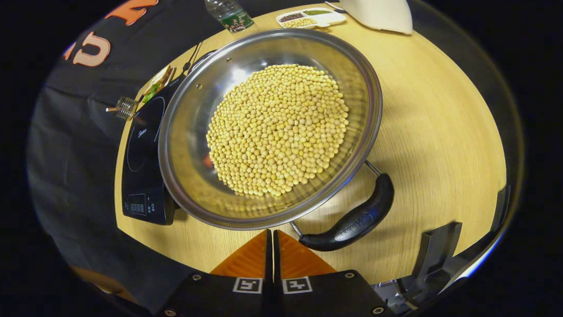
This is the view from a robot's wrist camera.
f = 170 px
What distance is the black induction cooktop located at [141, 147] from the camera at? (Unit: millimeters) Just the number.
243
The steel pot located at [186, 142] closer than 100 mm to the lens?
No.
Is the point at [207, 181] less than 500 mm away from where the picture was taken?
Yes.
